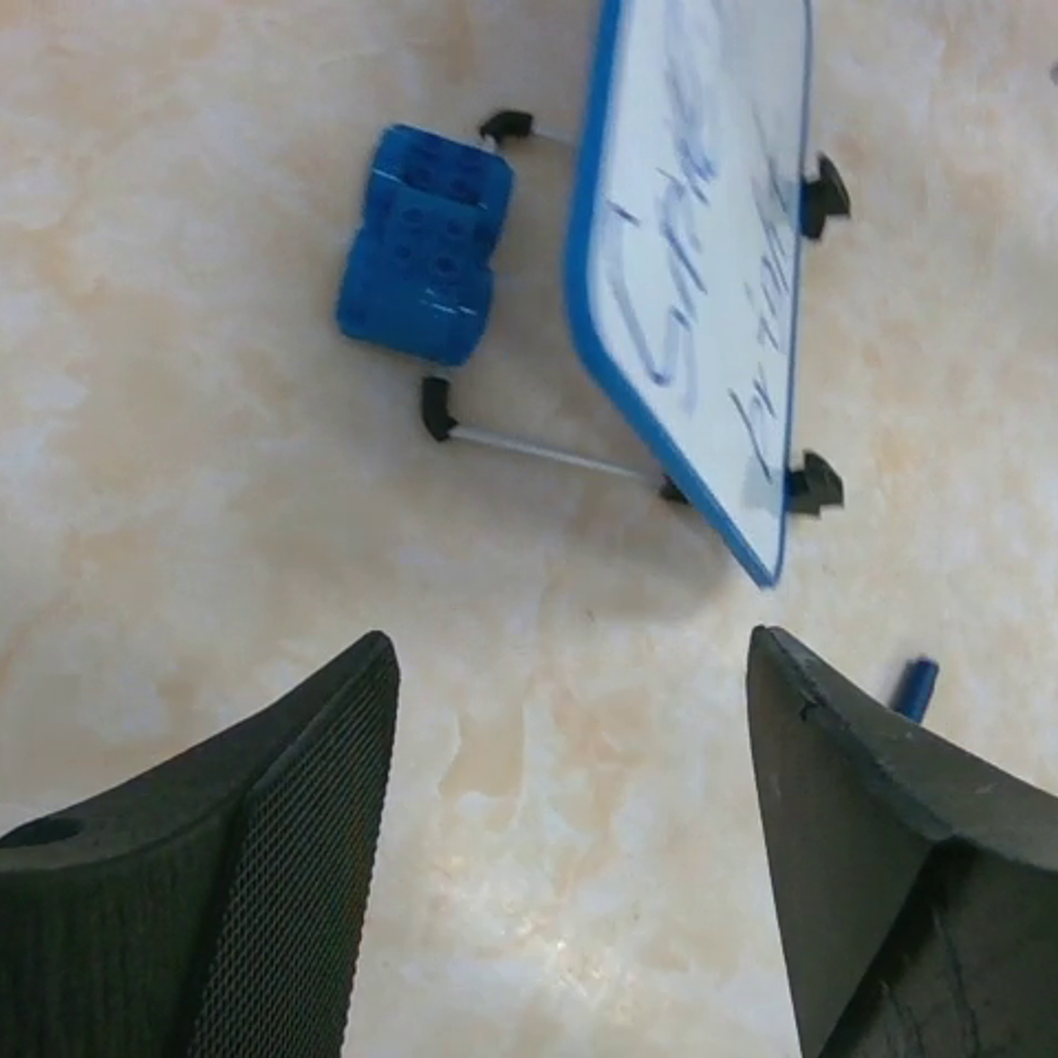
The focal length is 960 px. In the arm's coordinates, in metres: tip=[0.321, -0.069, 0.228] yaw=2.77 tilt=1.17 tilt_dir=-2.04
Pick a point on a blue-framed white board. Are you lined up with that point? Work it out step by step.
Blue-framed white board: at (684, 247)
Spot straight below the gripper: (443, 744)
Error right in the picture: about 0.050 m
Error up in the picture: about 0.131 m
Picture right, in the arm's axes = (cos(yaw), sin(yaw)) = (cos(2.77), sin(2.77)) = (-0.932, 0.363)
Picture up, in the arm's axes = (-sin(yaw), cos(yaw)) = (-0.363, -0.932)
Move = error right * picture right + error up * picture up = 0.050 * (-0.932, 0.363) + 0.131 * (-0.363, -0.932) = (-0.094, -0.104) m
Goal = tip + move = (0.321, -0.069) + (-0.094, -0.104) = (0.227, -0.173) m
Distance to move = sqrt((-0.094)^2 + (-0.104)^2) = 0.140 m
Lined up (within 0.02 m)? 0.140 >= 0.02, so no
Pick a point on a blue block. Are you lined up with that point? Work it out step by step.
Blue block: at (417, 276)
Spot straight below the gripper: (443, 744)
Error right in the picture: about -0.021 m
Error up in the picture: about 0.169 m
Picture right, in the arm's axes = (cos(yaw), sin(yaw)) = (cos(2.77), sin(2.77)) = (-0.932, 0.363)
Picture up, in the arm's axes = (-sin(yaw), cos(yaw)) = (-0.363, -0.932)
Move = error right * picture right + error up * picture up = -0.021 * (-0.932, 0.363) + 0.169 * (-0.363, -0.932) = (-0.042, -0.165) m
Goal = tip + move = (0.321, -0.069) + (-0.042, -0.165) = (0.279, -0.234) m
Distance to move = sqrt((-0.042)^2 + (-0.165)^2) = 0.170 m
Lined up (within 0.02 m)? 0.170 >= 0.02, so no
